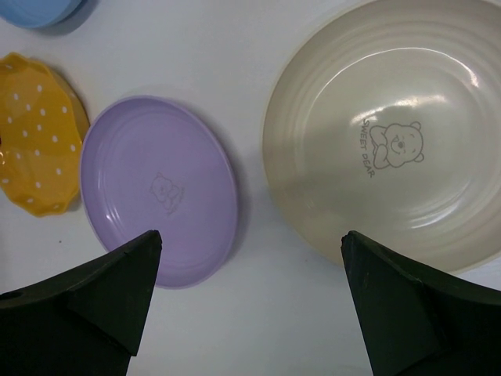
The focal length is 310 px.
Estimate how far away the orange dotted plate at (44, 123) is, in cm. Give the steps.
True size ≈ 18.3 cm
Opposite edges: (44, 65), (44, 215)
Size in the image = 215 - 65 = 150 px
Depth = focal length · true size / size in the image = 310 · 18.3 / 150 = 37.8 cm
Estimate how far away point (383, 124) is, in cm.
23.0
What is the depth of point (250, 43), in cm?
26.2
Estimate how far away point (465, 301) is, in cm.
6.4
